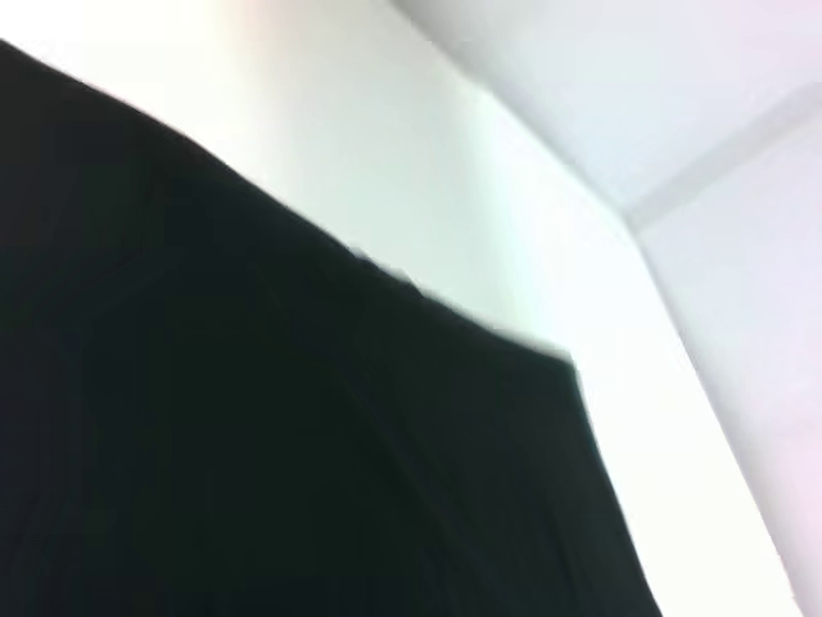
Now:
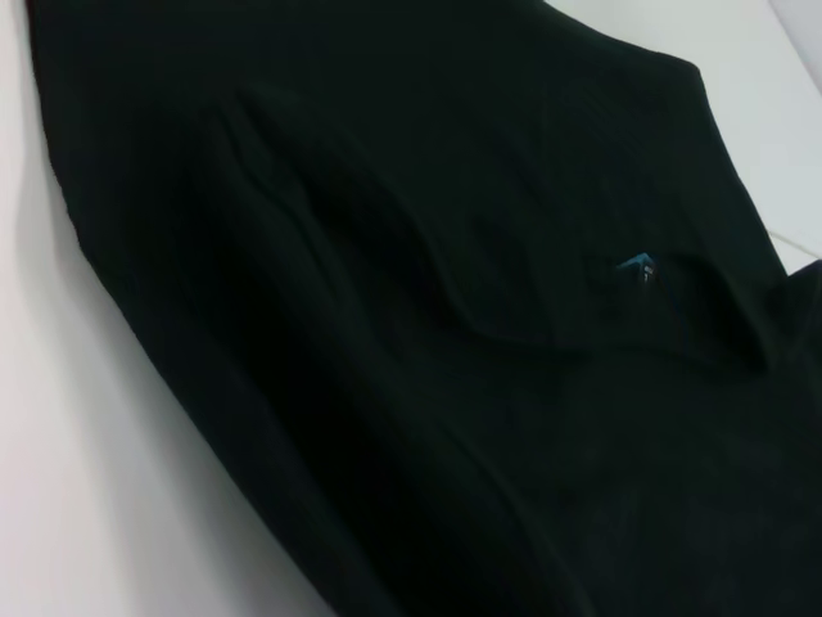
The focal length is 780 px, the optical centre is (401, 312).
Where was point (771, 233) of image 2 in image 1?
[625, 516]
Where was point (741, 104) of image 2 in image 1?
[610, 381]
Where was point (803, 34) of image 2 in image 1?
[676, 307]
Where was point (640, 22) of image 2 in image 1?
[522, 307]
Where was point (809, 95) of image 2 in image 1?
[678, 366]
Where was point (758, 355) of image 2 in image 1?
out of view
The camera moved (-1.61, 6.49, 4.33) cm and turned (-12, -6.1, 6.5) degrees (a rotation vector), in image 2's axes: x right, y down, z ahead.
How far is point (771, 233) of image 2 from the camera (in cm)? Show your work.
Same point in image 1: (625, 516)
Lens distortion: small
Corrected for the turn = (625, 516) rotated by (12, 6.1, -6.5) degrees = (723, 321)
Shift in y = 321 - 233 = 88 px
Pixels from centre = 321 - 312 = 9 px
Depth = (focal length · move down - pixels from centre · move ahead) / shift = (780 · 6.49 - 9 · 4.33) / 88 = (5062.2 - 38.97) / 88 = 5023.23 / 88 = 57.1 cm
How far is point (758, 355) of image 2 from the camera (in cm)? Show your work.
Same point in image 1: out of view, so can't triangulate
Depth ≈ 45.2 cm
